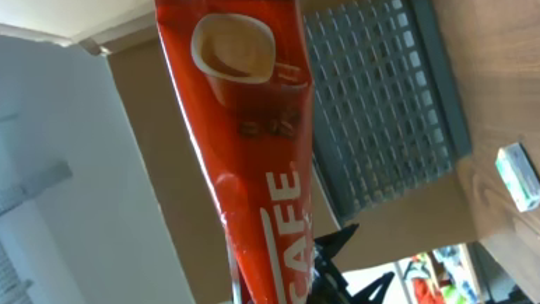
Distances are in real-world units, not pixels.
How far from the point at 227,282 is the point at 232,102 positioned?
1191 millimetres

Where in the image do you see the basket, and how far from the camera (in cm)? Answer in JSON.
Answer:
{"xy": [384, 101], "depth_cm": 77.9}

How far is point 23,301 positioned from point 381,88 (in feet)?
7.46

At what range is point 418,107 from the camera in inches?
30.80

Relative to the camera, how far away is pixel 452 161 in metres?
0.81

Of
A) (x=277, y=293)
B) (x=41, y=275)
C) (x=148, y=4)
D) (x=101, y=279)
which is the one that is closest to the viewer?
(x=277, y=293)

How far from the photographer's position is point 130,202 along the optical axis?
110.34 inches

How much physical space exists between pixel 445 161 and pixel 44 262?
2.52 metres

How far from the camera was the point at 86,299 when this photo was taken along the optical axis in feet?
9.62

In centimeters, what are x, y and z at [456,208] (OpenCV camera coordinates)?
(43.8, 13.1, 104.5)

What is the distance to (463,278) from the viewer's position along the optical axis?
2.24m

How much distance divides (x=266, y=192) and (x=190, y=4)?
0.04m

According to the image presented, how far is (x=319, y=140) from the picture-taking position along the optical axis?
80.2 cm

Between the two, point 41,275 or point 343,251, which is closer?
point 343,251

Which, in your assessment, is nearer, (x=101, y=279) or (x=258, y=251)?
(x=258, y=251)

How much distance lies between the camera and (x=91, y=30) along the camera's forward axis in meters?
1.12

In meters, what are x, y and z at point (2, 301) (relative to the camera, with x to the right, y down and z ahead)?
(-1.255, 0.702, 2.168)

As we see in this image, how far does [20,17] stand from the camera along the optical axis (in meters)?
0.90
